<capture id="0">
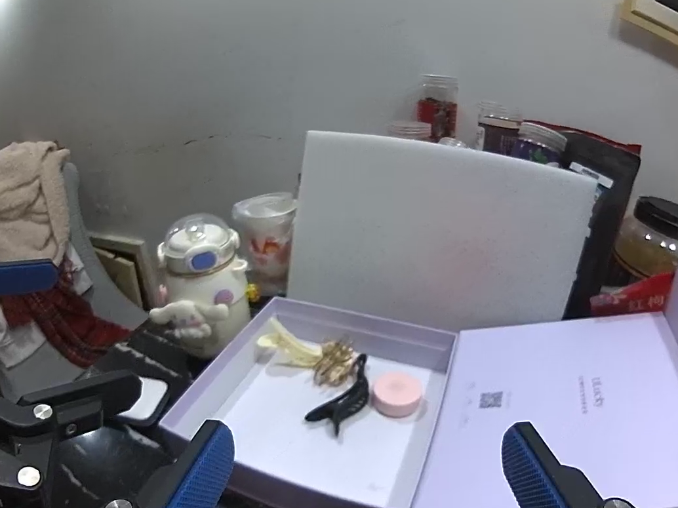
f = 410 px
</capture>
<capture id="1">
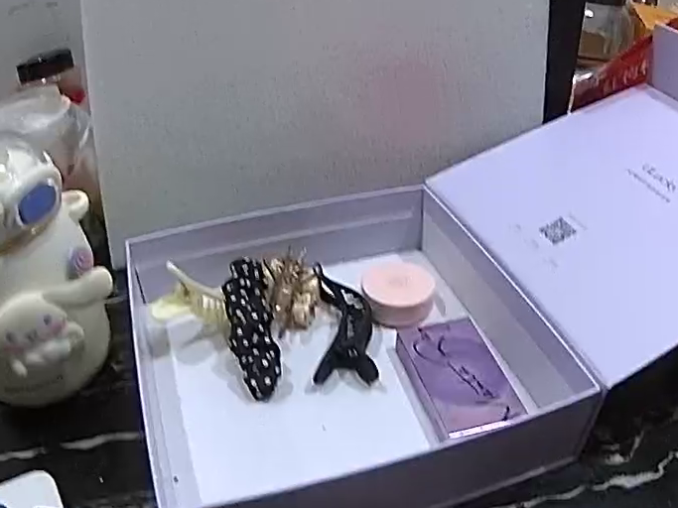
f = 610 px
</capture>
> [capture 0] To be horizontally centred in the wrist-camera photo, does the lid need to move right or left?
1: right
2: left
1
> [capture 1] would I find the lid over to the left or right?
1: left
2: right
1
